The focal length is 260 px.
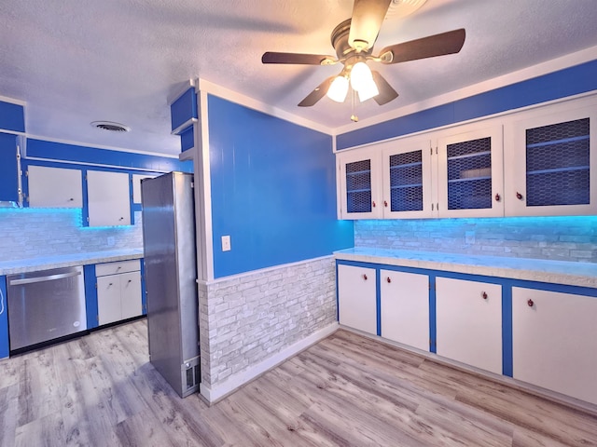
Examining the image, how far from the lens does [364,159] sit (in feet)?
10.1

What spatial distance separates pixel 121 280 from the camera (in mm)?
3475

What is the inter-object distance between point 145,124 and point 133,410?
2.71 metres

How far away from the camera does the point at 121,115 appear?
2.59 m

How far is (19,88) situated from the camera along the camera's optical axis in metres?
2.01

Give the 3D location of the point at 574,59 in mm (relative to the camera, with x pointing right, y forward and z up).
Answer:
(1958, 1832, 1169)

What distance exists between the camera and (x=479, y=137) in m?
2.30

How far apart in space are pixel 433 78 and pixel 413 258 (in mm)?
1611

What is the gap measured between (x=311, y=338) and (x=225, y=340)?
108cm

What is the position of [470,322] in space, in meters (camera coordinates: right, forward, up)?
(1.49, 2.23, -0.86)

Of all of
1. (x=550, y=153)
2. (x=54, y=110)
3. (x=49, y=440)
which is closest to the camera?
(x=49, y=440)

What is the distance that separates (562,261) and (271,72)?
285cm

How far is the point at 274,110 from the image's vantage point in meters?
2.55

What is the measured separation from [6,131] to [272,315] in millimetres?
2770

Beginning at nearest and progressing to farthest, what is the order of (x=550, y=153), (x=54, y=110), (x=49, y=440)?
(x=49, y=440), (x=550, y=153), (x=54, y=110)

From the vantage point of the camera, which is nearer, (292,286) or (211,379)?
(211,379)

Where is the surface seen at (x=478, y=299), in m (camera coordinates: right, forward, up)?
(1.53, 2.18, -0.64)

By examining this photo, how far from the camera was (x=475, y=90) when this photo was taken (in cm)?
225

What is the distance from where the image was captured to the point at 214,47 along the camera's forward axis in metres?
1.65

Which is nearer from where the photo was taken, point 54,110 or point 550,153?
point 550,153

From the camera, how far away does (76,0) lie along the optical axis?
125 centimetres

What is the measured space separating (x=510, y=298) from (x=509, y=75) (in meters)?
1.79
